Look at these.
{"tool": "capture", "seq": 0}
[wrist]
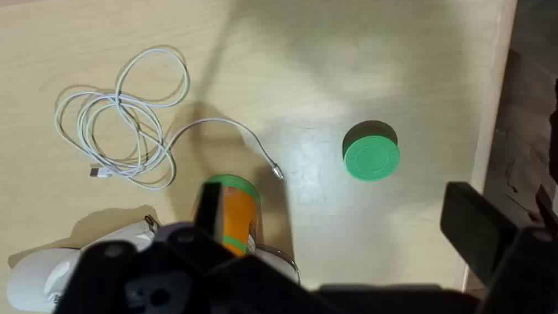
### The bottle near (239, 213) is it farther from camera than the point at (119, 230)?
nope

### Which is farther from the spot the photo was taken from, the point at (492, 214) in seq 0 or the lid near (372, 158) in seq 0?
The lid near (372, 158) in seq 0 is more distant.

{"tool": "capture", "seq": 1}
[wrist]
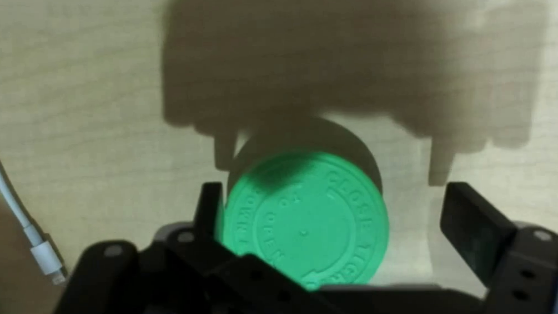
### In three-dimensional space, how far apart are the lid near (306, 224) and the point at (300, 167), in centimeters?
Looks like 2.4 cm.

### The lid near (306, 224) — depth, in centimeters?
Its depth is about 17.0 cm.

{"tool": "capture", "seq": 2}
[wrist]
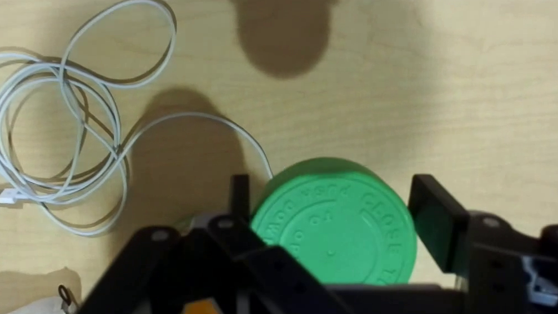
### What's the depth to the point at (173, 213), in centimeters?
It's roughly 35.1 cm from the lens.

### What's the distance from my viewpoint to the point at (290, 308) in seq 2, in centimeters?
8.2 cm from the camera.

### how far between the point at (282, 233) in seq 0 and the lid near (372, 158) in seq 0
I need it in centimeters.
Looks like 18.7 cm.

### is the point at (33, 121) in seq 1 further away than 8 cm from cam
yep

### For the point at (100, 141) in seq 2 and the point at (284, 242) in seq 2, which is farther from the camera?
The point at (100, 141) in seq 2 is deeper.

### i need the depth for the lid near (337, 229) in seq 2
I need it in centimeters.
Roughly 15.2 cm from the viewpoint.

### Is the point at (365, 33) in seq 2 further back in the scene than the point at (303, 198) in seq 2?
yep

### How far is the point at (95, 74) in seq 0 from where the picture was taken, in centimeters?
Approximately 48.4 cm.

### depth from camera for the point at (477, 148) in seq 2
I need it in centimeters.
The point at (477, 148) in seq 2 sits about 35.4 cm away.

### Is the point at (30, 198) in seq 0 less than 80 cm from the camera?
yep

